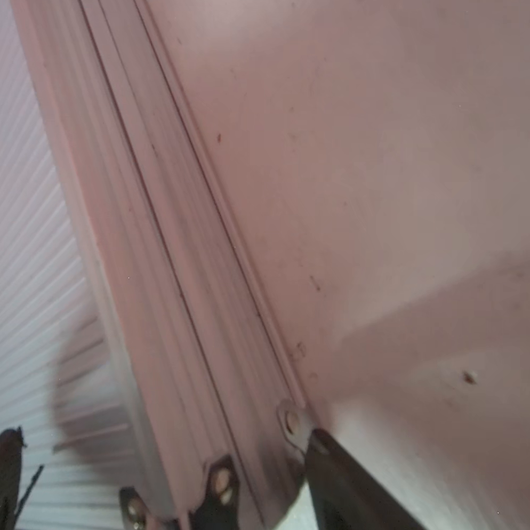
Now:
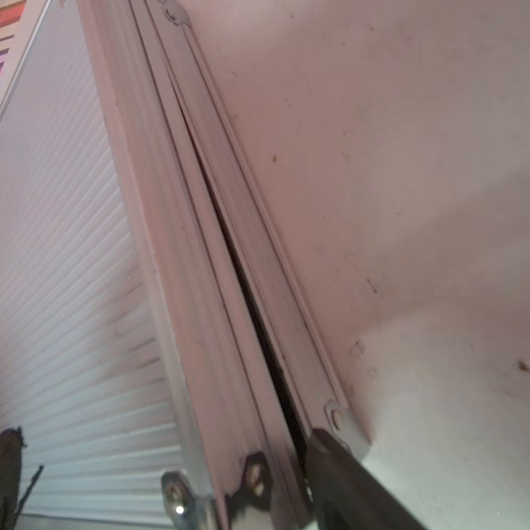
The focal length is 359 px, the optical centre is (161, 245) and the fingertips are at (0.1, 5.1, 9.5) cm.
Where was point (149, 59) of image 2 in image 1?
[85, 13]
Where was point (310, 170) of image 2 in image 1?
[254, 152]
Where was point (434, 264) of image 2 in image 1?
[380, 261]
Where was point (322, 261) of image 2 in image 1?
[265, 254]
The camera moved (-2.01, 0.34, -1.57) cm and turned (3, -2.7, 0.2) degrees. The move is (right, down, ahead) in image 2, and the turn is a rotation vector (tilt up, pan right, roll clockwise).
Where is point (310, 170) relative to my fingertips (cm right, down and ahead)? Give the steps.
Same point in image 1: (254, 152)
Lens distortion: small
Without the rotation = (254, 152) rotated by (-3, 2.7, -0.2) degrees = (271, 170)
Parallax in x = 271 − 310 = -39 px
Pixels from centre = 271 − 161 = 110 px
Depth = (focal length × move right − pixels from centre × move ahead) / parallax = (359 × (-2.01) − 110 × (-1.57)) / (-39) = (-721.59 − (-172.7)) / (-39) = -548.89 / (-39) = 14.1 cm
Right of the camera ≈ 5.8 cm
Down from the camera ≈ -2.8 cm
Offset = (right, down, depth) − fingertips = (5.8, -2.8, 14.1) − (0.1, 5.1, 9.5) = (5.7, -7.9, 4.6) cm
Is that point where the fingertips would close? no
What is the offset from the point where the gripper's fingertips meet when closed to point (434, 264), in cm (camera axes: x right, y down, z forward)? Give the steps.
Same point in image 1: (380, 261)
Lens distortion: small
Without the rotation = (380, 261) rotated by (-3, 2.7, -0.2) degrees = (405, 280)
Parallax in x = 405 − 434 = -29 px
Pixels from centre = 405 − 161 = 244 px
Depth = (focal length × move right − pixels from centre × move ahead) / parallax = (359 × (-2.01) − 244 × (-1.57)) / (-29) = (-721.59 − (-383.08)) / (-29) = -338.51 / (-29) = 11.7 cm
Right of the camera = (x − centre x) × depth / focal length = (434 − 161) × 11.7 / 359 = 8.9 cm
Down from the camera = (y − centre y) × depth / focal length = (264 − 245) × 11.7 / 359 = 0.6 cm
Offset = (right, down, depth) − fingertips = (8.9, 0.6, 11.7) − (0.1, 5.1, 9.5) = (8.8, -4.5, 2.2) cm
Is that point where the fingertips would close? no
